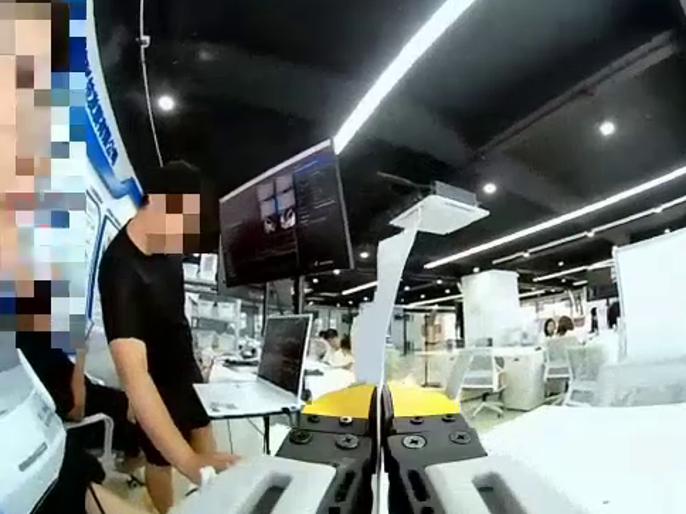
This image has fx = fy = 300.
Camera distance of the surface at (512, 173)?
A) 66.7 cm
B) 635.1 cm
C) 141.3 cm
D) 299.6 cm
D) 299.6 cm
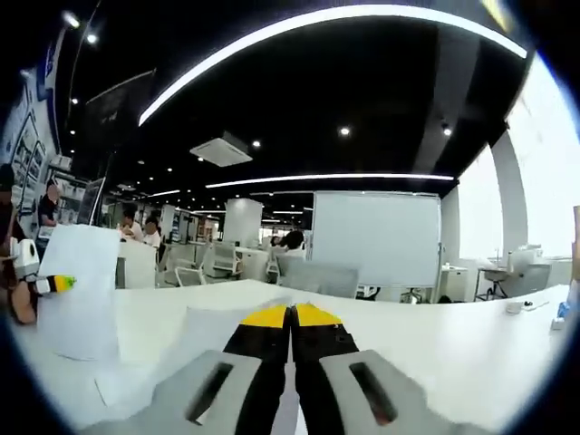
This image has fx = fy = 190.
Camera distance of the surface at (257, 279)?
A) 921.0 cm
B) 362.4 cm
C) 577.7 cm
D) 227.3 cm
B) 362.4 cm
